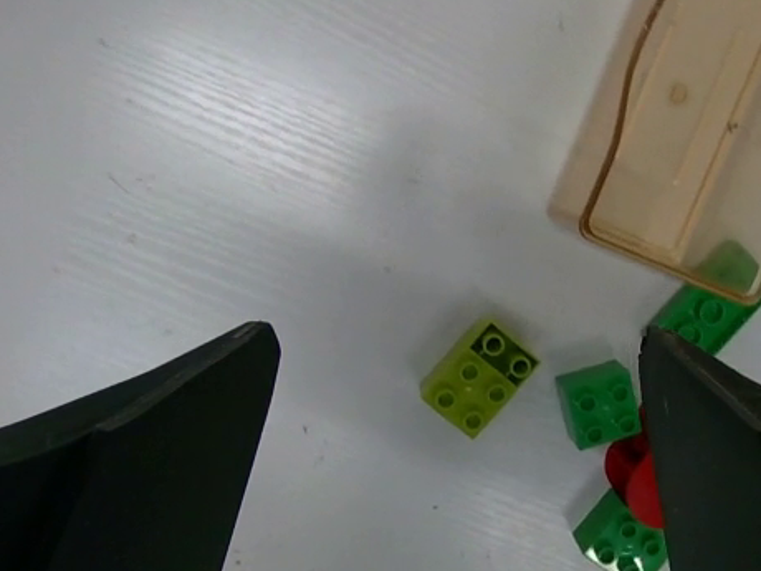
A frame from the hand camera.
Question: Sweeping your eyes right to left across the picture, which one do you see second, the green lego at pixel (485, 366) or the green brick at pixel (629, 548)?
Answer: The green lego.

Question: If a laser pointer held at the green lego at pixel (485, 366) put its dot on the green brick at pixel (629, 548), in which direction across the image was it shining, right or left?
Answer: Right.

